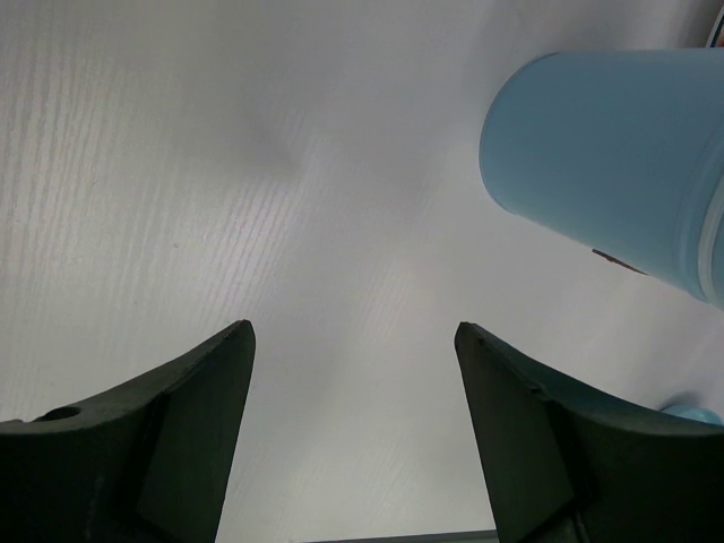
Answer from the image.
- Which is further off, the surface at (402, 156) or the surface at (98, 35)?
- The surface at (402, 156)
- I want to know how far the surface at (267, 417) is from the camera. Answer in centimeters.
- 30.6 cm
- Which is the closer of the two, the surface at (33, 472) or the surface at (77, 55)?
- The surface at (33, 472)
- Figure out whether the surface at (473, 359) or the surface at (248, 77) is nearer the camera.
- The surface at (473, 359)
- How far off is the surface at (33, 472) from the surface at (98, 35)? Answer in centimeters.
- 19.8 cm
